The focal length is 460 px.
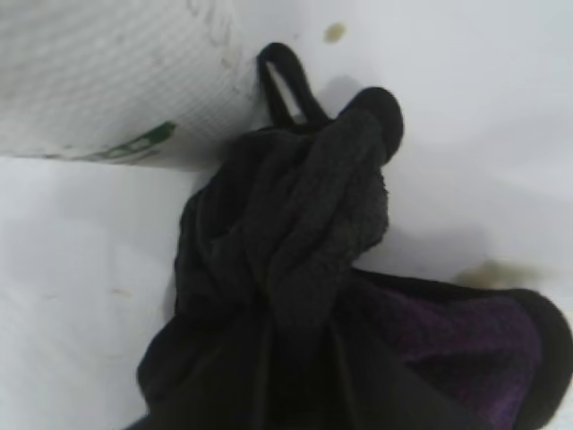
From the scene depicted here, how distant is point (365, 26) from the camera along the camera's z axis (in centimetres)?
15.2

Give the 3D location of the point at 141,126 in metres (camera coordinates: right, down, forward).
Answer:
(-0.032, -0.017, 0.098)

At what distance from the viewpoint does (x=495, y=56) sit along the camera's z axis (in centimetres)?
14.3

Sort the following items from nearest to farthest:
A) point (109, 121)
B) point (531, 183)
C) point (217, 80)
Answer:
point (109, 121)
point (217, 80)
point (531, 183)

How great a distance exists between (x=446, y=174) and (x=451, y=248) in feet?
0.075

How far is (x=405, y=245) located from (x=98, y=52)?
10.3 cm

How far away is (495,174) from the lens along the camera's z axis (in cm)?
13.9

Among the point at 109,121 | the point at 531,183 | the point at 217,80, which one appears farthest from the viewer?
the point at 531,183

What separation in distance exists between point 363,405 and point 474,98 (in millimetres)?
107

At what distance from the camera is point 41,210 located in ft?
0.556

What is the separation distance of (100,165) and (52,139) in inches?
3.42

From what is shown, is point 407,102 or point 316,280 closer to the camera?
point 316,280

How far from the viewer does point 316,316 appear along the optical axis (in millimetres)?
99

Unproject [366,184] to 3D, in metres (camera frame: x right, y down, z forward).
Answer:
(0.019, -0.005, 0.112)

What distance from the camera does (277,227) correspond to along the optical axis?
0.360 ft

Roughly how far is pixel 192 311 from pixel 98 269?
57mm

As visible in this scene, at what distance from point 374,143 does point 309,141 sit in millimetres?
16

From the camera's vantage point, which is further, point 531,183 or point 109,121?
point 531,183

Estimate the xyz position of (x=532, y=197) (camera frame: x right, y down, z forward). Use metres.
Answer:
(0.071, -0.002, 0.136)

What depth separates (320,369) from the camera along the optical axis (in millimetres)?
96

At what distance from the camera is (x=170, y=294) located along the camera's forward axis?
0.156m

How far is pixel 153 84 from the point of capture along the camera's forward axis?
8.8 centimetres

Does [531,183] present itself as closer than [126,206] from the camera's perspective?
Yes
